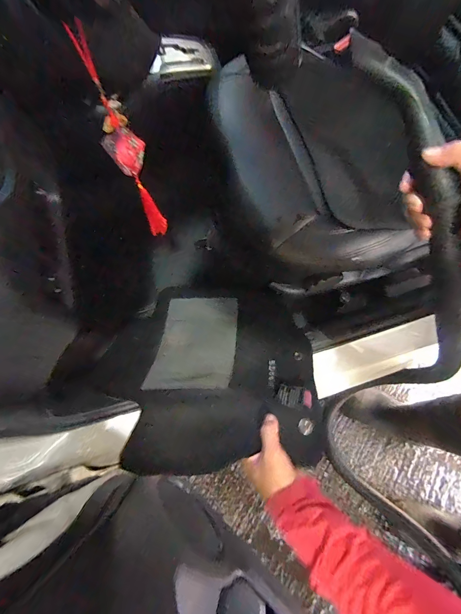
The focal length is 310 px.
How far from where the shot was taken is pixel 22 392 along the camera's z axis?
18.66 inches

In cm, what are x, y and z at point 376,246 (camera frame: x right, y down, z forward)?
(25.0, -10.4, 52.4)

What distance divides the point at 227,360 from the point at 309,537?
353 mm

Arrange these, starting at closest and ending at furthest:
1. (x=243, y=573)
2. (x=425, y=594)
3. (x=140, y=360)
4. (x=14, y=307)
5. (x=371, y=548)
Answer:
1. (x=425, y=594)
2. (x=371, y=548)
3. (x=243, y=573)
4. (x=14, y=307)
5. (x=140, y=360)

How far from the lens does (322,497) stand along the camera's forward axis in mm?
418

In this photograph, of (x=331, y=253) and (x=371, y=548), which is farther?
(x=331, y=253)

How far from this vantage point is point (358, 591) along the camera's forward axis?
319 millimetres

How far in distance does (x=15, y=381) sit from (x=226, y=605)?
0.451 meters

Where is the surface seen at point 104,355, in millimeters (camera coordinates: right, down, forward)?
(-254, 98, 620)

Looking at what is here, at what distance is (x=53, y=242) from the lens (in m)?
0.625

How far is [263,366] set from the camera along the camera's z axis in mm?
661

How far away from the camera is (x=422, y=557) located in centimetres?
80.6

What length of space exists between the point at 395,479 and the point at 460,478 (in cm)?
18.4

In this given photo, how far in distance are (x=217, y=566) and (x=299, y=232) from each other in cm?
50.8

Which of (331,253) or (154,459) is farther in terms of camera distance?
(331,253)

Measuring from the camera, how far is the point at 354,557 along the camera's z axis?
34.0 cm

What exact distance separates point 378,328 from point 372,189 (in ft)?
0.963

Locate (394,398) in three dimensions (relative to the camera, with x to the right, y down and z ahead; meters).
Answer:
(0.506, 0.281, 0.945)

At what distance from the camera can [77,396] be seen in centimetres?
53.2

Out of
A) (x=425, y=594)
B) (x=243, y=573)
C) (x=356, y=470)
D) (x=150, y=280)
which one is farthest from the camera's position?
(x=356, y=470)

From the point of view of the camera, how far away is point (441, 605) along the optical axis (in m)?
0.301

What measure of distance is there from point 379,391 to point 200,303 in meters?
0.635

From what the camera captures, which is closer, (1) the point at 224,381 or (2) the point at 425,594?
(2) the point at 425,594
